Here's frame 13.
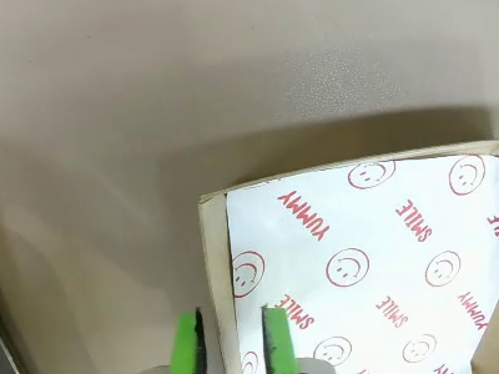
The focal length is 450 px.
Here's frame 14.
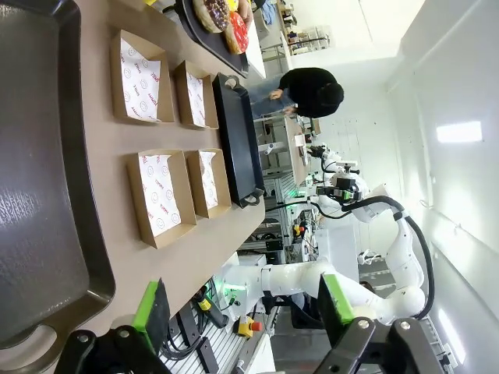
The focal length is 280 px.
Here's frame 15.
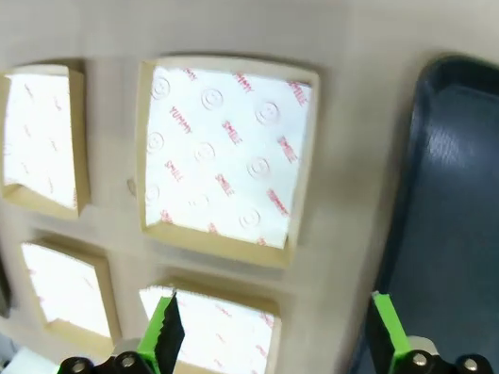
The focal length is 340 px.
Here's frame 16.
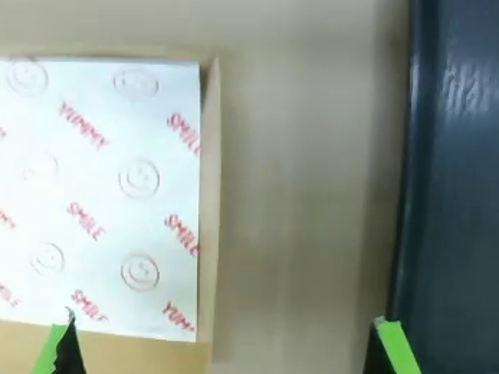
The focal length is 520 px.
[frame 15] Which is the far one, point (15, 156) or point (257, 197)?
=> Point (15, 156)
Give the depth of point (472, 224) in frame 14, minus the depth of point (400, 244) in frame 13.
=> 2045 mm
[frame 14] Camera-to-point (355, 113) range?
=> 4193 mm
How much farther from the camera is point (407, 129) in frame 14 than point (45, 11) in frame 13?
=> 3591 mm
